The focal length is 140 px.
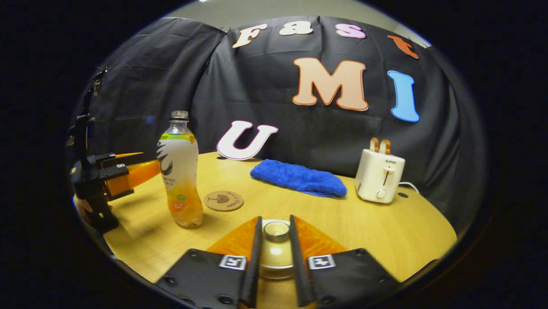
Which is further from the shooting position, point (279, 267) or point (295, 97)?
point (295, 97)

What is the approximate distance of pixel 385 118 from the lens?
18.94 inches

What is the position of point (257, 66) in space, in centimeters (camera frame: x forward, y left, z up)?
(75.6, 11.2, 64.9)

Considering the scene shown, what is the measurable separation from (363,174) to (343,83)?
49.8 centimetres

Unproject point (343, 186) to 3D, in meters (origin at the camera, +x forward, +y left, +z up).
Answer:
(0.393, -0.218, -0.112)

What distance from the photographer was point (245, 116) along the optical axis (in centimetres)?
84.2

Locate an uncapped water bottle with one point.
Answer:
(179, 173)

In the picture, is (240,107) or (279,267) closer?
(279,267)

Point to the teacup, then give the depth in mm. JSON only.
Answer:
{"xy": [273, 261], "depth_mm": 80}

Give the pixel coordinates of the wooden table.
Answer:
[391, 226]

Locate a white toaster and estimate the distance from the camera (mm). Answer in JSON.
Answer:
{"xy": [380, 175], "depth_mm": 311}

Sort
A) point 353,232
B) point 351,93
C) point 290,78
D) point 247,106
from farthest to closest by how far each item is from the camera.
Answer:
point 247,106 → point 290,78 → point 351,93 → point 353,232

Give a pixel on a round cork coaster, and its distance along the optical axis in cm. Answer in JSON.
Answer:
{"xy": [224, 201], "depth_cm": 30.7}

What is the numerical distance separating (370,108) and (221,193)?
0.709 metres

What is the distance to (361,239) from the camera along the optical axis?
0.179 metres

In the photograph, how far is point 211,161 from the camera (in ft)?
2.325

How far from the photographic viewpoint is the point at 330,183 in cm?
40.5

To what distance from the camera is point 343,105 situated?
22.56 inches

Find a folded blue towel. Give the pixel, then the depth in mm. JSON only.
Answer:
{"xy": [299, 178], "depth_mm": 458}

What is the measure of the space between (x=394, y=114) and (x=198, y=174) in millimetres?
888

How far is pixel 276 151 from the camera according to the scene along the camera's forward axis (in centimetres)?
78.4

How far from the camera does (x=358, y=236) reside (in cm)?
19.0

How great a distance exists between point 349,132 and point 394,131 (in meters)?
0.230
